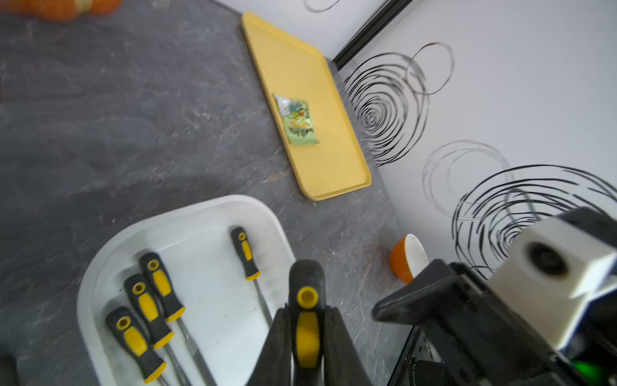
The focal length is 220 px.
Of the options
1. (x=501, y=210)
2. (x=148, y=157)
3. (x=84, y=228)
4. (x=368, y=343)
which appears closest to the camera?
(x=84, y=228)

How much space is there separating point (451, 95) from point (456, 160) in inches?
6.39

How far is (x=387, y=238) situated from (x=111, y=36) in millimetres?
594

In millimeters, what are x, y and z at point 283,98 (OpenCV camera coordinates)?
(-44, -178, 423)

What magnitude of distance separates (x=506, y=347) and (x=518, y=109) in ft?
1.862

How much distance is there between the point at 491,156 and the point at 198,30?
68.4cm

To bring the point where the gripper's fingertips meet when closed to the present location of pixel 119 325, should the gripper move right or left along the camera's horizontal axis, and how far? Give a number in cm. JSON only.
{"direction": "left", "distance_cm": 14.5}

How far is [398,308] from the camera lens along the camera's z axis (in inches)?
6.95

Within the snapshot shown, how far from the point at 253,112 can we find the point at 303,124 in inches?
4.44

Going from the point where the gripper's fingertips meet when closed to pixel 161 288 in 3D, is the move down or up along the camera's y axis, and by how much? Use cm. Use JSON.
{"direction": "down", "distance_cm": 2.7}

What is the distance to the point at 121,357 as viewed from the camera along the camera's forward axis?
168mm

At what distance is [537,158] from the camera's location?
1.603ft

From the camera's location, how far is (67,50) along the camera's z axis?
0.710 feet

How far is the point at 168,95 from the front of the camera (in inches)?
10.79

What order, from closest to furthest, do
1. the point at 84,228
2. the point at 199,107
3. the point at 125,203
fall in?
the point at 84,228, the point at 125,203, the point at 199,107

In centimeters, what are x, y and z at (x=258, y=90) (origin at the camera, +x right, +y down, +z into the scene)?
(-8.7, -18.1, 39.7)

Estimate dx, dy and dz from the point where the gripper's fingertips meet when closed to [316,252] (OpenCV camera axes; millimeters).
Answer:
(17, 40, 268)

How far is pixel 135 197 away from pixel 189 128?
0.107 meters

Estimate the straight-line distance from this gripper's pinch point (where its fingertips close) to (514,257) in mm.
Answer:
152

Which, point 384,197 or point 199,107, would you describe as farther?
point 384,197

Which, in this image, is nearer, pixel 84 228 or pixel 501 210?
pixel 84 228

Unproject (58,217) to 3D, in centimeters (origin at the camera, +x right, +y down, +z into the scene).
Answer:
(-20.2, 1.7, 17.5)

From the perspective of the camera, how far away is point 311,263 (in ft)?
0.301

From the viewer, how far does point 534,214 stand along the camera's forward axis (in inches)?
19.91

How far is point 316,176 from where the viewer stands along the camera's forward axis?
42.5 cm

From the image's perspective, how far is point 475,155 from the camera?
0.559 metres

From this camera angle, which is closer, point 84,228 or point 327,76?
point 84,228
